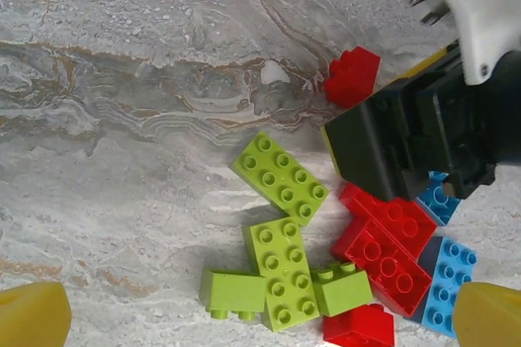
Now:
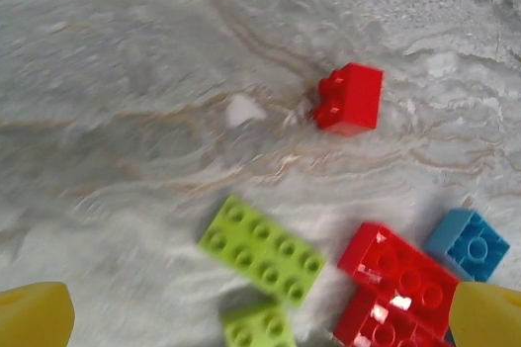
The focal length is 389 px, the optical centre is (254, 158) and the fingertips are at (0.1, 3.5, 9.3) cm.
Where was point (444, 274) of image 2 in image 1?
[420, 212]
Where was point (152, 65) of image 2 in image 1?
[209, 30]
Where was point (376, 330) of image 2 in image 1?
[366, 245]
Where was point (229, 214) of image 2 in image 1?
[259, 143]
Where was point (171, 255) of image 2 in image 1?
[209, 173]
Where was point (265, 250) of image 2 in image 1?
[284, 175]
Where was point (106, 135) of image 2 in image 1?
[169, 74]
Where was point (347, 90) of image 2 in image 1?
[353, 68]
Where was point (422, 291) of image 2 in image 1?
[402, 222]
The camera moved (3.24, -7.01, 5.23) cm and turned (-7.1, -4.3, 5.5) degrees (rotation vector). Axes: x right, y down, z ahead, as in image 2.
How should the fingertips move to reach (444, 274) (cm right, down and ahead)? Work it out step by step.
Same point in image 1: (420, 212)
Lens distortion: small
Without the rotation = (420, 212) rotated by (7.1, 4.3, -5.5) degrees = (457, 147)
Shift in y = 147 − 274 = -127 px
Pixels from centre = 147 − 158 = -11 px
Depth = (focal length × move down − pixels from centre × move ahead) ÷ shift = (389 × (-7.01) − (-11) × 5.23) ÷ (-127) = (-2726.89 − (-57.53)) ÷ (-127) = -2669.36 ÷ (-127) = 21.0 cm
Right of the camera = (x − centre x) × depth ÷ focal length = (444 − 254) × 21.0 ÷ 389 = 10.3 cm
Down from the camera = (y − centre y) × depth ÷ focal length = (274 − 158) × 21.0 ÷ 389 = 6.3 cm
Offset = (right, down, depth) − fingertips = (10.3, 6.3, 21.0) − (0.1, 3.5, 9.3) = (10.2, 2.8, 11.7) cm
Between the fingers? no
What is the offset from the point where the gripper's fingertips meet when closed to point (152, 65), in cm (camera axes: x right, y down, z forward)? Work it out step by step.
Same point in image 1: (209, 30)
Lens distortion: small
Without the rotation = (209, 30) rotated by (7.1, 4.3, -5.5) degrees = (222, -21)
Shift in y = -21 − 65 = -86 px
Pixels from centre = -21 − 158 = -179 px
Depth = (focal length × move down − pixels from centre × move ahead) ÷ shift = (389 × (-7.01) − (-179) × 5.23) ÷ (-86) = (-2726.89 − (-936.17)) ÷ (-86) = -1790.72 ÷ (-86) = 20.8 cm
Right of the camera = (x − centre x) × depth ÷ focal length = (152 − 254) × 20.8 ÷ 389 = -5.5 cm
Down from the camera = (y − centre y) × depth ÷ focal length = (65 − 158) × 20.8 ÷ 389 = -5.0 cm
Offset = (right, down, depth) − fingertips = (-5.5, -5.0, 20.8) − (0.1, 3.5, 9.3) = (-5.6, -8.5, 11.5) cm
Between the fingers? no
